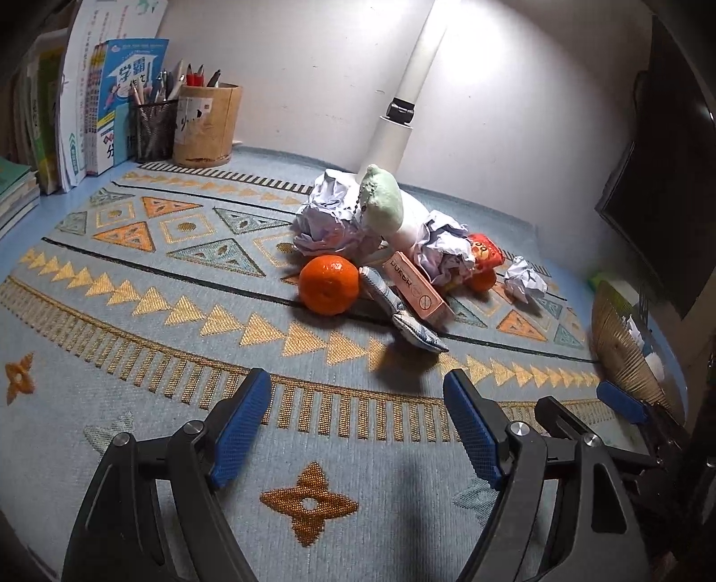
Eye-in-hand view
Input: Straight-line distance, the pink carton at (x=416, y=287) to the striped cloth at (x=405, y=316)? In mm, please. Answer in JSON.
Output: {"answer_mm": 38}
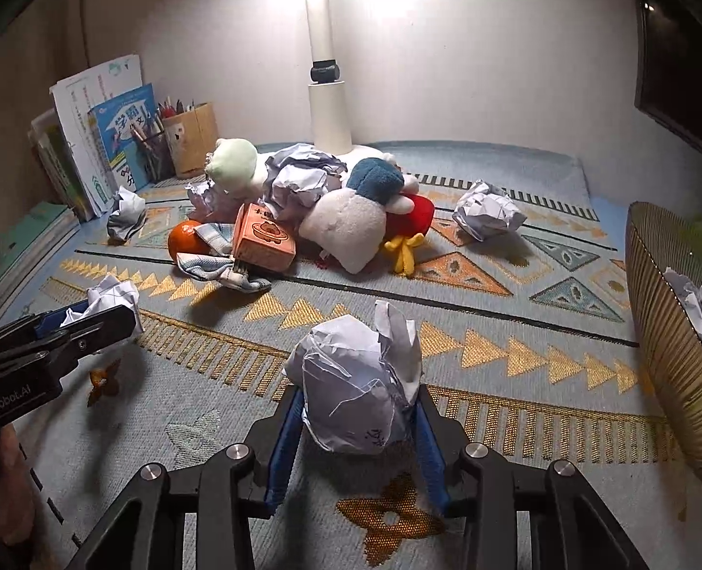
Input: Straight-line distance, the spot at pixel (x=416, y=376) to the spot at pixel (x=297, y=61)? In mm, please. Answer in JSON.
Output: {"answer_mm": 458}
